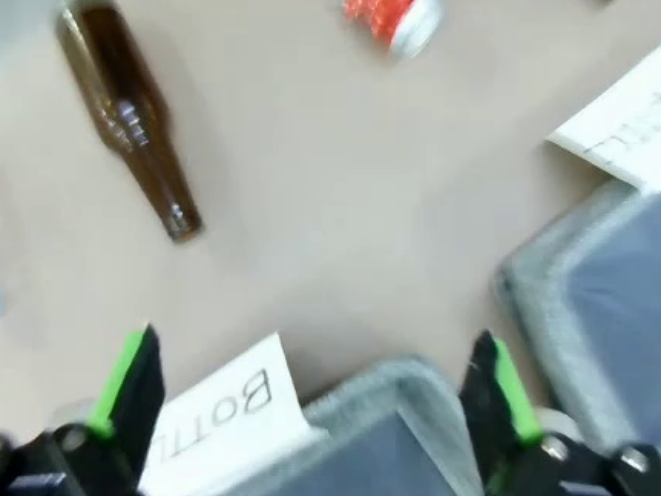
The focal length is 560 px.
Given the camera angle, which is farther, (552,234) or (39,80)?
(39,80)

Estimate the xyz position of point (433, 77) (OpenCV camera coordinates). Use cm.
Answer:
(7.7, -12.3, 38.8)

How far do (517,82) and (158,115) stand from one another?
0.856ft

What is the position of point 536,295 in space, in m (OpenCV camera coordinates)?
(0.111, 0.026, 0.286)

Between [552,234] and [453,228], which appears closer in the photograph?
[552,234]

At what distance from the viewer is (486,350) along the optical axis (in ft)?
0.439

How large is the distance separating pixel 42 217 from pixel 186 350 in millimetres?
159

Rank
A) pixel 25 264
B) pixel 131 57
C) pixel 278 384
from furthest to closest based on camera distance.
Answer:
pixel 25 264 → pixel 131 57 → pixel 278 384

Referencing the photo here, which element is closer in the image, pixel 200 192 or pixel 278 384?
pixel 278 384

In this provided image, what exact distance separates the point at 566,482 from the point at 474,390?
45mm

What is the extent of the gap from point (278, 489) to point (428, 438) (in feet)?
0.361

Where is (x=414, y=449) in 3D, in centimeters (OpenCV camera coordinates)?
(6.0, 13.8, 36.4)

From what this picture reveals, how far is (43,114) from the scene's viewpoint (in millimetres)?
405

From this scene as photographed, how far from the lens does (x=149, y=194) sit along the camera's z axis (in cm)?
35.8

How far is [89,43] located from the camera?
1.144 ft

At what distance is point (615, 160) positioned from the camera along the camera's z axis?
0.297 meters

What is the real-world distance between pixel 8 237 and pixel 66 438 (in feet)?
1.247

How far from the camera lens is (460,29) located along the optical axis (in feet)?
1.277

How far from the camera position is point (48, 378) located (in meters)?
0.391

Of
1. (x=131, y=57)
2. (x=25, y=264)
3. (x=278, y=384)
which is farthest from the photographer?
(x=25, y=264)

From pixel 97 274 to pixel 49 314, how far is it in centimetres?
5.4

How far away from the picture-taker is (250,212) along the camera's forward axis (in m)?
0.390

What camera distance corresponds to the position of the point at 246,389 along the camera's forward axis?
337 mm
